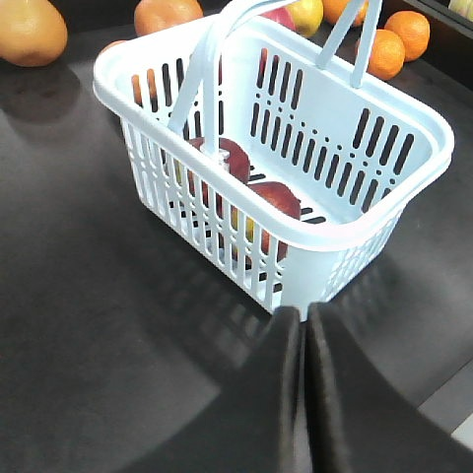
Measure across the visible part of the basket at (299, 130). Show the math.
Real size ≈ 24.5 cm
Edge pixels: (154, 211), (385, 83)
Size in pixels = √((385 − 154)² + (211 − 83)²) = 264 px
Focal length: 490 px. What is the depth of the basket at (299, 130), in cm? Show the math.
Distance = focal length × real size ÷ size in pixels = 490 × 24.5 ÷ 264 = 45.5 cm
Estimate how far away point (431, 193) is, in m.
0.58
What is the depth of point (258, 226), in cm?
35.3
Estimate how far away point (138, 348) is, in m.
0.39
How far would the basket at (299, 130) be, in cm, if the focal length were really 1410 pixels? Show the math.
Distance = focal length × real size ÷ size in pixels = 1410 × 24.5 ÷ 264 = 130.9 cm
